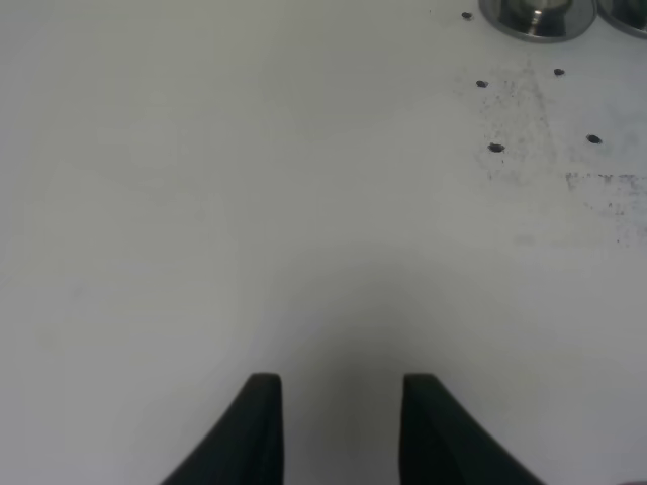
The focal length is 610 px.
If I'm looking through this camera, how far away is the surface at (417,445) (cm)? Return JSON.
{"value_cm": 10.7}
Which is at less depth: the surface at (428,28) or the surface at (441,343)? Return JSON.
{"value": "surface at (441,343)"}
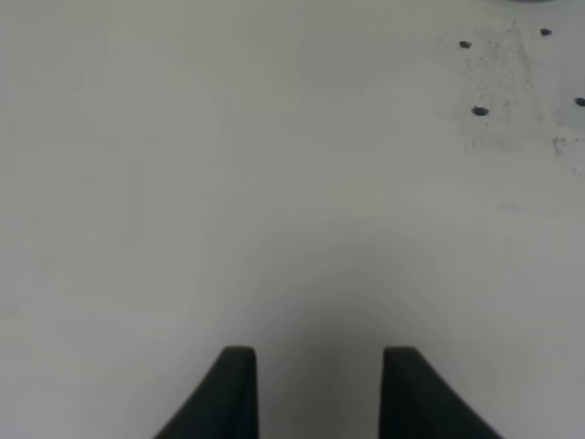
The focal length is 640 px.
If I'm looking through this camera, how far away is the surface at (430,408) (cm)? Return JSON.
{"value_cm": 9.7}
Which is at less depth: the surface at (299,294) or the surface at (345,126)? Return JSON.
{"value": "surface at (299,294)"}
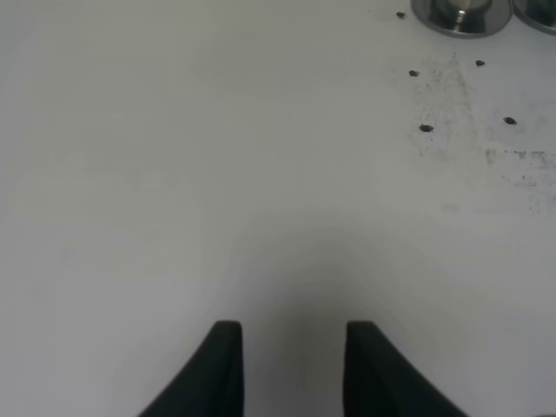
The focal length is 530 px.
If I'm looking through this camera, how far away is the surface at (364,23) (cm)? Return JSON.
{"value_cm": 47.3}
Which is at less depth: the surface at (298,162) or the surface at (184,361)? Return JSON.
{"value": "surface at (184,361)"}
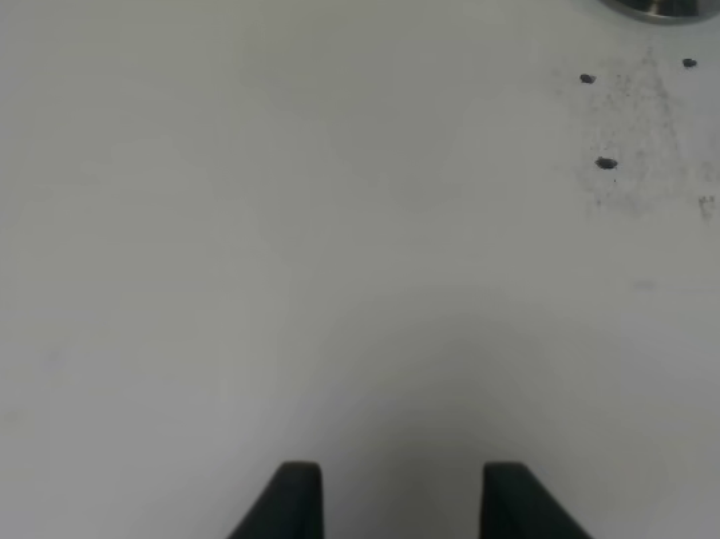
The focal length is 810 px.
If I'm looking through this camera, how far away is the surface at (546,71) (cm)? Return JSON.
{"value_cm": 44.3}
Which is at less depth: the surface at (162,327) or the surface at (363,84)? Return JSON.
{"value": "surface at (162,327)"}
